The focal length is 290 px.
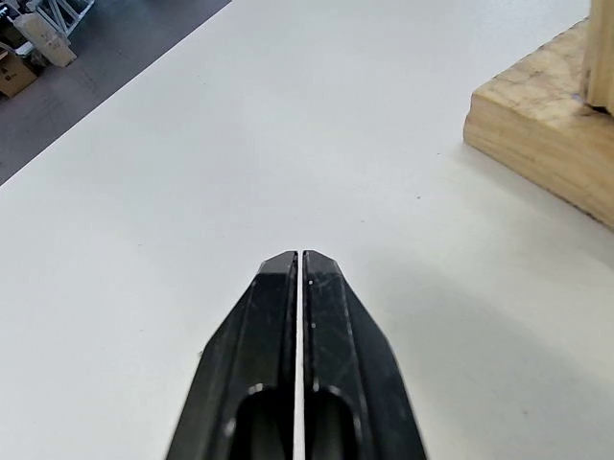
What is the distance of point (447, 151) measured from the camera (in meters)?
0.141

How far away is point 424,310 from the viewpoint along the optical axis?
11.0 cm

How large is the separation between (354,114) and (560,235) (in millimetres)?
117

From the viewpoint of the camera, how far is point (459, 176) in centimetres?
13.3

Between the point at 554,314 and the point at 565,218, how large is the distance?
40 millimetres

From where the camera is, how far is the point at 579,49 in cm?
11.4

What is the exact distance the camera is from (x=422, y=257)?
121 mm

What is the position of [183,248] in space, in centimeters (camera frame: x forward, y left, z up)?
(16.7, 7.1, -0.2)

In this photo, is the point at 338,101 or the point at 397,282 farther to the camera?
the point at 338,101

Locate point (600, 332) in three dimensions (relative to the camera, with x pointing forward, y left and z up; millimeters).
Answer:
(90, -92, -27)

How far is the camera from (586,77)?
99 mm

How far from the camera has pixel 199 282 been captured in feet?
0.496

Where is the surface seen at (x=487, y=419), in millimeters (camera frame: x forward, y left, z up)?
(89, -55, -53)

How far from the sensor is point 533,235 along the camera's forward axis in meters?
0.112

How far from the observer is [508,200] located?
4.78 inches

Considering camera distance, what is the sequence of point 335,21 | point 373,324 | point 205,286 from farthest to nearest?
1. point 335,21
2. point 205,286
3. point 373,324

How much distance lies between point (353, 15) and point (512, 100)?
181 millimetres

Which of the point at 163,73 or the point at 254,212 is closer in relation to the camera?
the point at 254,212

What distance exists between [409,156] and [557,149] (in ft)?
0.190

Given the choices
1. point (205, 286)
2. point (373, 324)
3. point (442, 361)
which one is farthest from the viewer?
point (205, 286)

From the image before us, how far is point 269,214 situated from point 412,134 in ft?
0.282

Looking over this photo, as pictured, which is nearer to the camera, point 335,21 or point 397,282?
point 397,282

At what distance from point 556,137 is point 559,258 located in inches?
1.70
